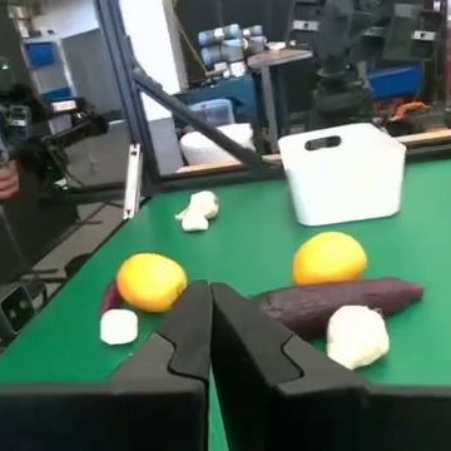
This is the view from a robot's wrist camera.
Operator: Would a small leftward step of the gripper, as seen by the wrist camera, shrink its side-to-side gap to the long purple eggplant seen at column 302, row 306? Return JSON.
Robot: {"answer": "no"}
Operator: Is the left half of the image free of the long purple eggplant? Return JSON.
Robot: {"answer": "yes"}
